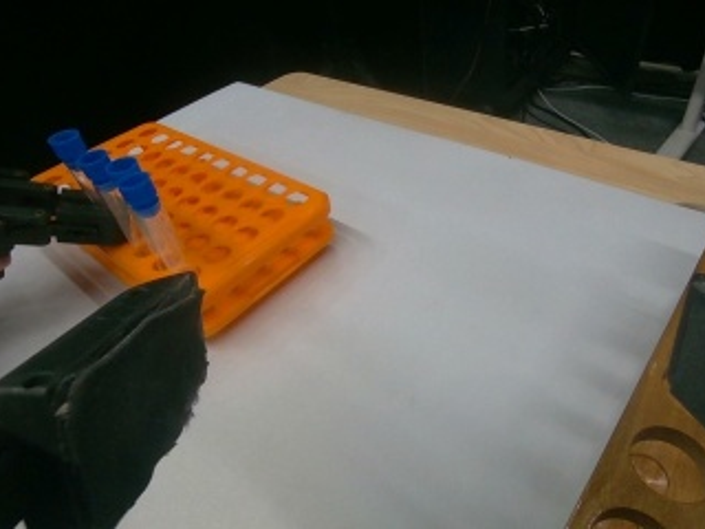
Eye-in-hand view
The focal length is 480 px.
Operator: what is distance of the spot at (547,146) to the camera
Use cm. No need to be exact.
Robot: 46 cm
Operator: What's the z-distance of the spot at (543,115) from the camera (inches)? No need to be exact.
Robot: 68 in
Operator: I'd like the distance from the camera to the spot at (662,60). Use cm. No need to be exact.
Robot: 179 cm
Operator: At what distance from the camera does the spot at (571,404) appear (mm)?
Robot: 240 mm
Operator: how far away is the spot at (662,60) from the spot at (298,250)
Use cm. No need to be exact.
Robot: 208 cm
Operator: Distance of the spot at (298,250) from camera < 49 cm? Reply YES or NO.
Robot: YES
